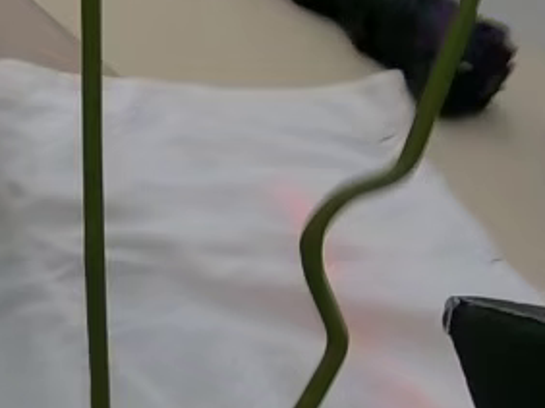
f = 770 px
the spot at pixel (145, 219) depth from viewpoint ... 34 centimeters.
Distance (the spot at pixel (232, 407), the spot at pixel (277, 28)) ... 35 centimeters.
camera range gap the spot at pixel (277, 28) over the spot at pixel (33, 364) ... 30 centimeters.
larger camera distance the spot at pixel (219, 300) or the spot at pixel (64, 26) ... The spot at pixel (64, 26).
